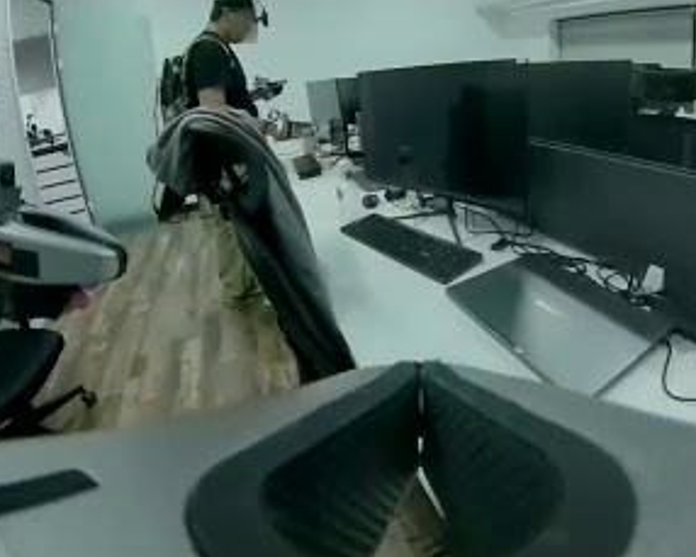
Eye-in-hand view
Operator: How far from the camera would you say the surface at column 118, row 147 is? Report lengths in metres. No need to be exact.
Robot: It's roughly 3.4 metres from the lens.
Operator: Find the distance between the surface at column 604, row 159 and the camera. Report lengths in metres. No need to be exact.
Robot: The depth is 0.6 metres.
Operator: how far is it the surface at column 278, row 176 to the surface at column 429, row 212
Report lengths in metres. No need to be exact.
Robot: That's roughly 0.6 metres.
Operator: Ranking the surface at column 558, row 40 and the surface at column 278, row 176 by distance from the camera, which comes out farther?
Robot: The surface at column 558, row 40 is the more distant one.
